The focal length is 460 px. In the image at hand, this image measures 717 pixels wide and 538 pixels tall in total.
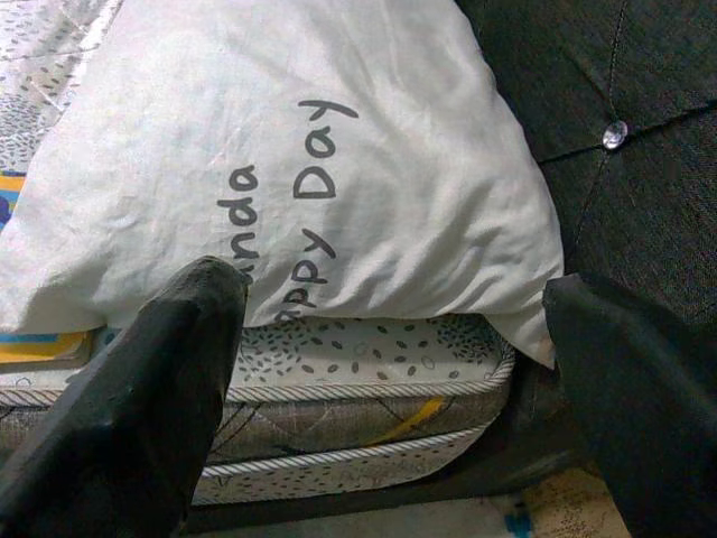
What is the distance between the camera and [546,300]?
10.3cm

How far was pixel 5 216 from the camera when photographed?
33.8 cm

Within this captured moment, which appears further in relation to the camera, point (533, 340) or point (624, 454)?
point (533, 340)

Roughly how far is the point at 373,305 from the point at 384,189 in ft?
0.244

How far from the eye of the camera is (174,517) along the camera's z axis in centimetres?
6.8

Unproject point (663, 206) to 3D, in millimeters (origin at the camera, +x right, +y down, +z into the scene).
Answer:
(182, -34, 271)

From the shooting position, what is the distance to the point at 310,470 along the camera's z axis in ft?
1.227

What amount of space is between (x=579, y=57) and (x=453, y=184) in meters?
0.170

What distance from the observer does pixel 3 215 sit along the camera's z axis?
0.339 meters

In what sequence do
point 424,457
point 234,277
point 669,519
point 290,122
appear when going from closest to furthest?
point 669,519, point 234,277, point 290,122, point 424,457

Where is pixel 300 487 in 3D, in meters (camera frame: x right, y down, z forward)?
(-0.056, 0.209, 0.424)

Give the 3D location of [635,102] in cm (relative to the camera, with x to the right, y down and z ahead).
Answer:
(17.6, -10.3, 29.0)

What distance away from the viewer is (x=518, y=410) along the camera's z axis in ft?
1.268

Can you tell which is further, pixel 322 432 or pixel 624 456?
pixel 322 432

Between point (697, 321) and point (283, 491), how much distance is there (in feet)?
1.201

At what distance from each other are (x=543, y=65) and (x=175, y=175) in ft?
0.995

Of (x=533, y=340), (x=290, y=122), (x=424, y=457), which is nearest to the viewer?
(x=290, y=122)

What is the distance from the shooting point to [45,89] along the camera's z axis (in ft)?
1.474

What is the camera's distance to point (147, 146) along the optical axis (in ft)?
0.851

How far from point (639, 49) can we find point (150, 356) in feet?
1.107

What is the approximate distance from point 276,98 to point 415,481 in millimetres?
441

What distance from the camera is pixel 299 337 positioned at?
1.140 feet
